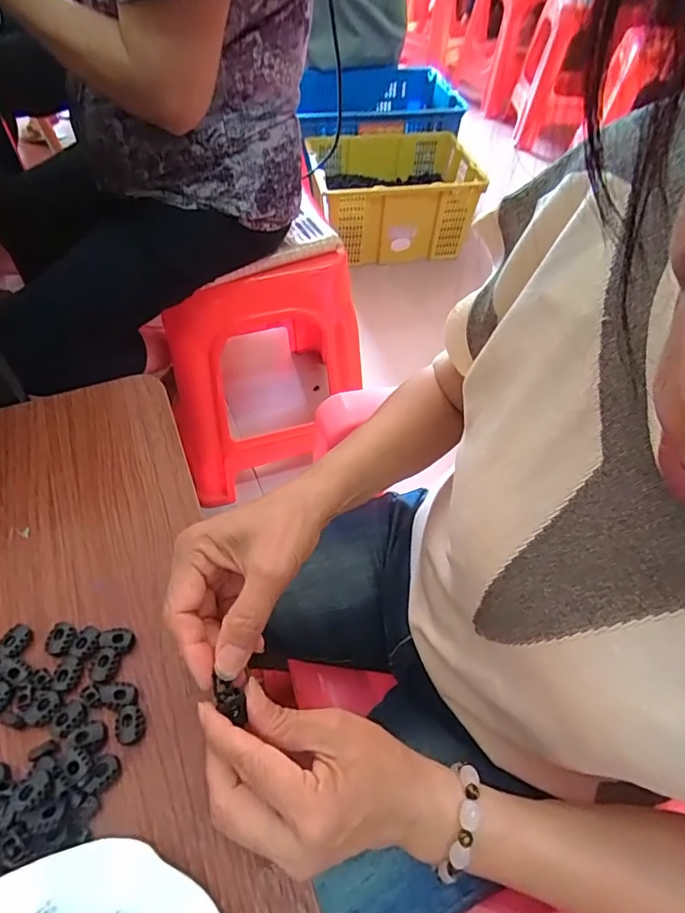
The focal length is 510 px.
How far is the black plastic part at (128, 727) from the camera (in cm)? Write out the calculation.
Opposite edges: (129, 704), (129, 746)
Actual size ≈ 2.7 cm
Apparent size = 746 - 704 = 42 px
Depth = focal length · actual size / apparent size = 510 · 2.7 / 42 = 32.8 cm
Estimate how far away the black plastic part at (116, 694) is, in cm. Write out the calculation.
Opposite edges: (99, 694), (138, 694)
Actual size ≈ 2.6 cm
Apparent size = 138 - 99 = 39 px
Depth = focal length · actual size / apparent size = 510 · 2.6 / 39 = 34.0 cm
